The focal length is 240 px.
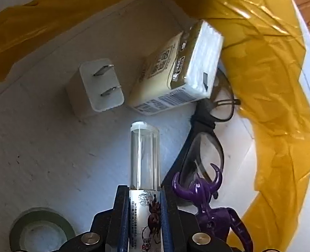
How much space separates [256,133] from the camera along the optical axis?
0.886 ft

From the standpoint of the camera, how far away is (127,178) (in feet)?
0.599

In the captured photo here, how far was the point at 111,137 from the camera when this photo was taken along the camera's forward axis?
17.9cm

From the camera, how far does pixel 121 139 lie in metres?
0.183

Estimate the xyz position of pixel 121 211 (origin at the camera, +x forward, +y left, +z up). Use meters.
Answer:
(0.093, 0.014, -0.036)

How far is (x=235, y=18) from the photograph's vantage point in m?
0.190

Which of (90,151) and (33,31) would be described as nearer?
(33,31)

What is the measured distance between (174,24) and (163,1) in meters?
0.026

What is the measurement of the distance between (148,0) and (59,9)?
125 millimetres

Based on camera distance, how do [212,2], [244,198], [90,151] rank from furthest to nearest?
[244,198] → [212,2] → [90,151]

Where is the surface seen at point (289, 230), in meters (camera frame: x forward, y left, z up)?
(0.160, -0.113, -0.086)

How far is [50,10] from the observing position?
0.325ft

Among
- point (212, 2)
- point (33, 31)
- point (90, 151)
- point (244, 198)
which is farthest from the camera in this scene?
point (244, 198)

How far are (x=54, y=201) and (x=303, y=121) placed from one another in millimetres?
244

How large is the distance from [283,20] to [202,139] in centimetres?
13.3

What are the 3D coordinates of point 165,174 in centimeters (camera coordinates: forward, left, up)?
(19.8, -0.9, -4.1)

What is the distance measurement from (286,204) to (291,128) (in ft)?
0.288

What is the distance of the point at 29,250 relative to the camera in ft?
0.419

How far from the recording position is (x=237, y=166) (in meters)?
0.259

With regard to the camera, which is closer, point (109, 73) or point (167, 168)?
point (109, 73)

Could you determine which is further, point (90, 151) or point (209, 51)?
point (90, 151)

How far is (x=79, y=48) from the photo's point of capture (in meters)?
0.169

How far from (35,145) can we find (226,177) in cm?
19.5
